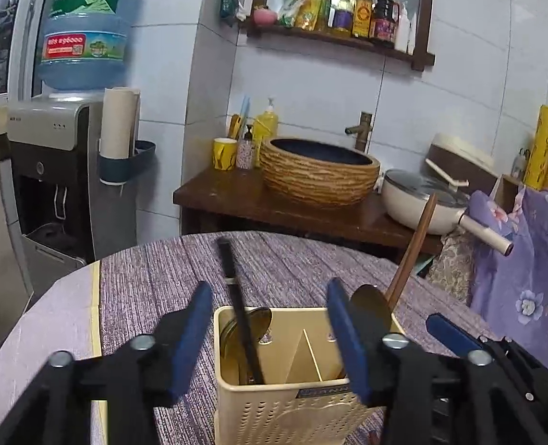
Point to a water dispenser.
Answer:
(61, 176)

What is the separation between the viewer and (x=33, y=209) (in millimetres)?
670

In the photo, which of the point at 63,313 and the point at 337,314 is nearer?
the point at 337,314

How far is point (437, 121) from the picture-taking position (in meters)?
1.034

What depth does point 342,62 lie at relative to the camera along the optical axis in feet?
3.284

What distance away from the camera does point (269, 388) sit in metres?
0.150

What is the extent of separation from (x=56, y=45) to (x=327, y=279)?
829 millimetres

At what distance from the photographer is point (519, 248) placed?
2.340 ft

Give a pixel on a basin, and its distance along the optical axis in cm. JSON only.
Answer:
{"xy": [317, 172], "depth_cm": 75.5}

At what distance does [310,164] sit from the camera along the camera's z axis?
0.750 metres

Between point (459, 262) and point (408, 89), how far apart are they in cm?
69.8

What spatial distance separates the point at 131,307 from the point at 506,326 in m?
1.032

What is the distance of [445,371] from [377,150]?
1.169m

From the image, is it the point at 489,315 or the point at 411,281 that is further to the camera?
the point at 489,315

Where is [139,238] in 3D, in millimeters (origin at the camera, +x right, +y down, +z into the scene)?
(-480, 60, 972)

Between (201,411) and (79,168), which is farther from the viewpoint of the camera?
(79,168)

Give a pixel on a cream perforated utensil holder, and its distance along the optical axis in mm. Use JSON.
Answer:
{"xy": [288, 412], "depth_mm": 170}

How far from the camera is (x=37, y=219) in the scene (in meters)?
0.691

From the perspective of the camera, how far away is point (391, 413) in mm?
51

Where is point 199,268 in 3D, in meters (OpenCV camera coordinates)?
(-0.128, 0.080, 0.494)

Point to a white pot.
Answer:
(422, 197)
